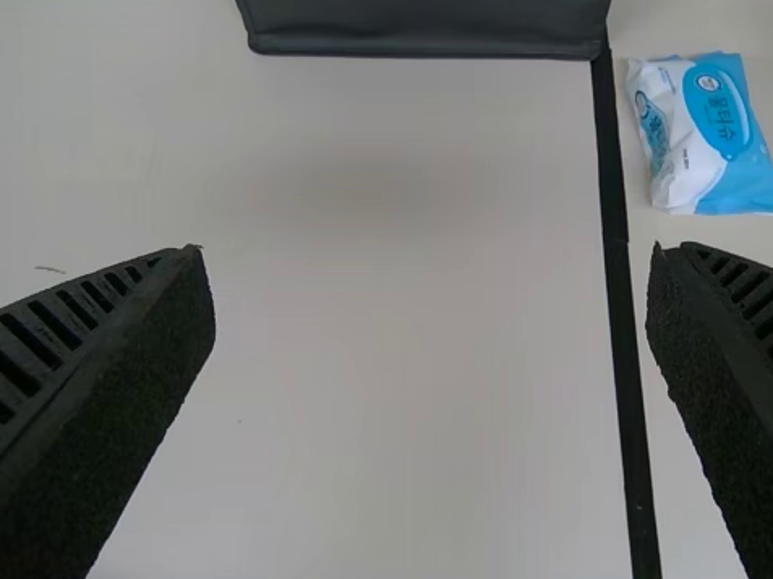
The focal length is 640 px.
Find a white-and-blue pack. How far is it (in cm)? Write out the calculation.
Position in the image: (704, 141)
Edges: (688, 58), (721, 213)
Apparent span = √((721 − 688)² + (213 − 58)²) = 158 px
Physical span ≈ 12.0 cm
Depth = focal length × physical span ÷ apparent span = 640 × 12.0 ÷ 158 = 48.6 cm
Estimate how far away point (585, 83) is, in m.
0.531
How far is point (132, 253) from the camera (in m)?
0.463
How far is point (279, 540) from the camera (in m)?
0.383
